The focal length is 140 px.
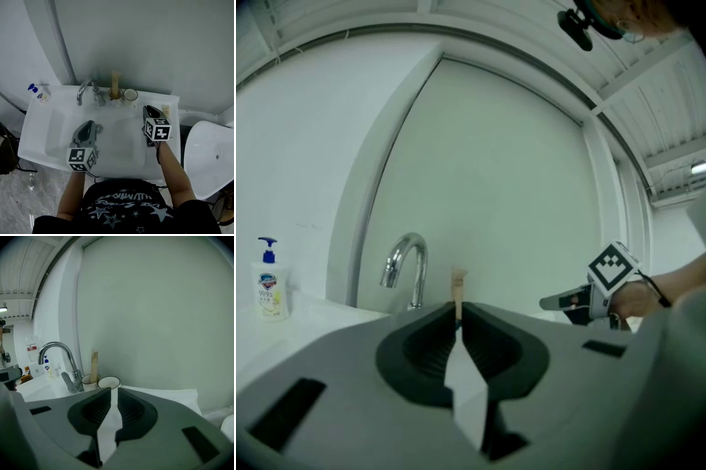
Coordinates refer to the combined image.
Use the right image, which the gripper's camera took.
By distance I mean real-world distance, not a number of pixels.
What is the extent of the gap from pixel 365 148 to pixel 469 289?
629mm

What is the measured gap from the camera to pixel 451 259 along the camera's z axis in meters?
0.518

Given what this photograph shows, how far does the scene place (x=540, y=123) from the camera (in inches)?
32.88

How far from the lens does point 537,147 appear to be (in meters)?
0.762

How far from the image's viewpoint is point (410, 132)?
51.4 cm

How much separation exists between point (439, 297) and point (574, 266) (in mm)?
805

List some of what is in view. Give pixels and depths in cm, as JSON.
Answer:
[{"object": "toothbrush", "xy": [457, 282], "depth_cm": 34.8}]

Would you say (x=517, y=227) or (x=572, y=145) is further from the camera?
(x=572, y=145)

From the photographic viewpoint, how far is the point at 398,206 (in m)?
0.473

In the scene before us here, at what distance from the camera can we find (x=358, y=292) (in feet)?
1.272

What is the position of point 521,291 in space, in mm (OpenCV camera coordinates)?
(239, 262, 604)

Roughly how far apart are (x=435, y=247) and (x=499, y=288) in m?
0.321

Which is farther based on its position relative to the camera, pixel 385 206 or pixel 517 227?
pixel 517 227

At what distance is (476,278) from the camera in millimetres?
541

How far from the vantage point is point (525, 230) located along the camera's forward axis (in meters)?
0.644

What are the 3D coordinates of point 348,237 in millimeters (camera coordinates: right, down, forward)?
(-384, 7, 343)

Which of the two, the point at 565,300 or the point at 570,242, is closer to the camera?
the point at 565,300

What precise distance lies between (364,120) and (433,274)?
60.5 centimetres
